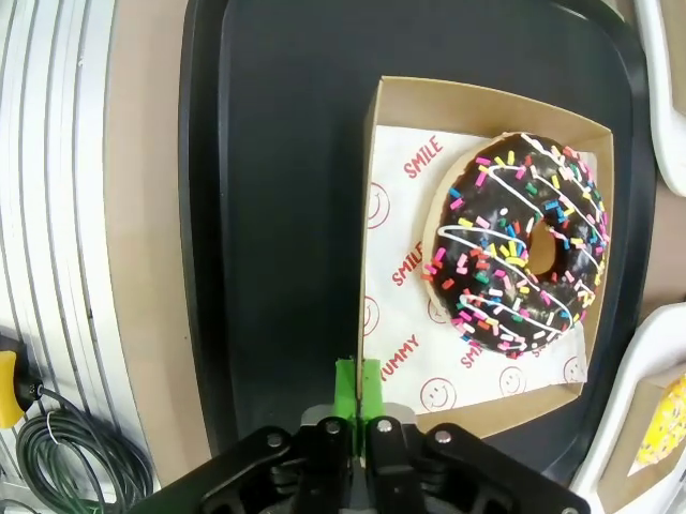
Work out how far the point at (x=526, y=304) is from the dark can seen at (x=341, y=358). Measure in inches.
No dark can in this image.
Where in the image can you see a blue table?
Not in the image.
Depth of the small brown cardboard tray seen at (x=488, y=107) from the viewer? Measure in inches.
5.1 inches.
